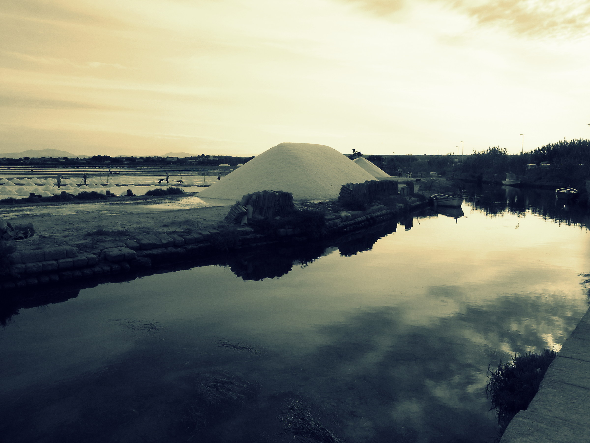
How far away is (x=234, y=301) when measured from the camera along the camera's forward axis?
26.1 feet

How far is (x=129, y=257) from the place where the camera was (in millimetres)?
9914

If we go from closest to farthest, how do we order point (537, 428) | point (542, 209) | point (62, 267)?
point (537, 428)
point (62, 267)
point (542, 209)

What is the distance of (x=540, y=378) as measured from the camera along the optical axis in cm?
409

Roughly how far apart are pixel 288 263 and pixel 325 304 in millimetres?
3823

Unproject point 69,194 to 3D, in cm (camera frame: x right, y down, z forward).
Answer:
(-1354, -162, 2306)

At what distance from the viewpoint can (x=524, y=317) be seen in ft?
23.5

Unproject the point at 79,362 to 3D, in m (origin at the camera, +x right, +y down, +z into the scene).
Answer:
(-3.00, 1.96, 5.35)

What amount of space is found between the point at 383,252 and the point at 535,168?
56.0 m

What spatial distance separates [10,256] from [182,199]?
15943mm

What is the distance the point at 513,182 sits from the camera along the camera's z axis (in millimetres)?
53344

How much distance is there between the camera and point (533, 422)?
3135 millimetres

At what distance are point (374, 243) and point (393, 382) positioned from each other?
407 inches

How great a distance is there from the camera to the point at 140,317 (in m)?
7.00

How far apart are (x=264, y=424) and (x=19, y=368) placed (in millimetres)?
3639

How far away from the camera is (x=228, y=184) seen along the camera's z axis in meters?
25.4

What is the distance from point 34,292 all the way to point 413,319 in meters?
7.83

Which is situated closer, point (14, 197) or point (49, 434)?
point (49, 434)

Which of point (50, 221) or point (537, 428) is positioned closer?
point (537, 428)

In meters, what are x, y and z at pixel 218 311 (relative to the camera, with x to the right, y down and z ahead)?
(-1.46, 1.72, 7.32)

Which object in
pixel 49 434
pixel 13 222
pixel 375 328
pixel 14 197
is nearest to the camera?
pixel 49 434

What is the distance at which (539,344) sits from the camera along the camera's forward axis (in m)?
6.00

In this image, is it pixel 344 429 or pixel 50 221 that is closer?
pixel 344 429
